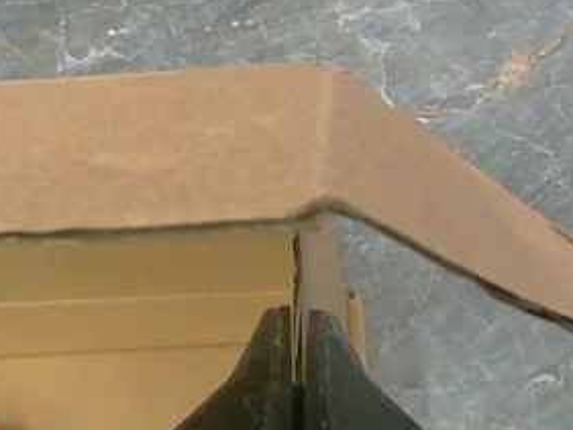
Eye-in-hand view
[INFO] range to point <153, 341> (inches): 12.6
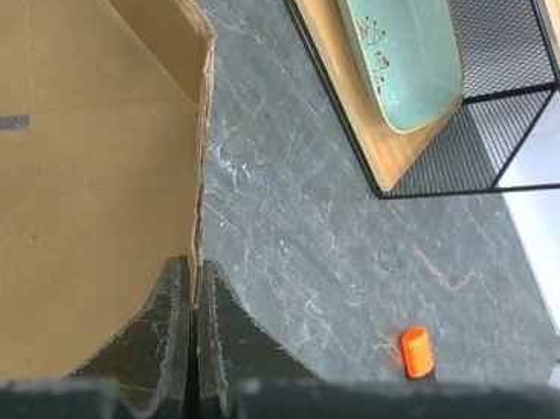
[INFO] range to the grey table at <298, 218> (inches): 16.9
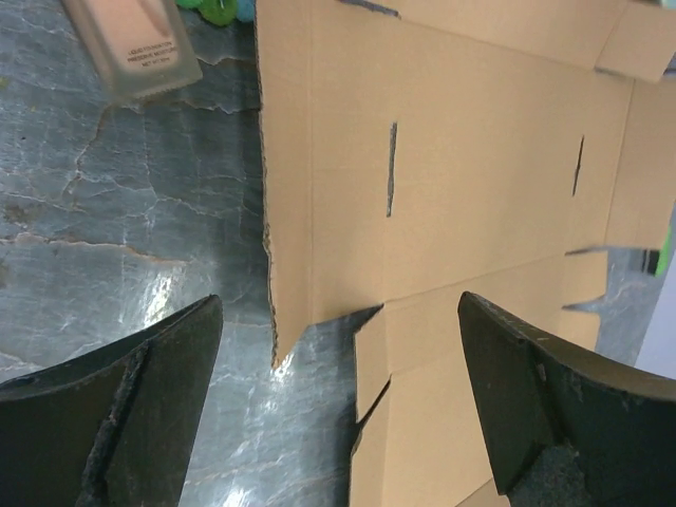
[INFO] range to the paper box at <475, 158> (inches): 12.4
